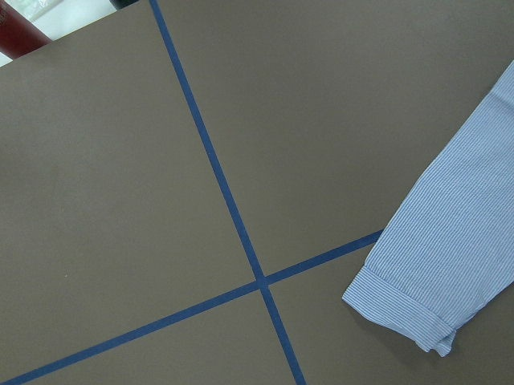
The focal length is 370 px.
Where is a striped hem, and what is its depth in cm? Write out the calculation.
Location: (372, 296)
Edge pixels: (392, 329), (412, 299)
Size in the image = √((412 - 392)² + (329 - 299)²) = 36 px
True size ≈ 3.7 cm
Distance from the camera = focal length × true size / size in the image = 370 × 3.7 / 36 = 38.0 cm
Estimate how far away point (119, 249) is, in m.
0.449
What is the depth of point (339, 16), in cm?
45.7
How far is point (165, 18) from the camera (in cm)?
48.9
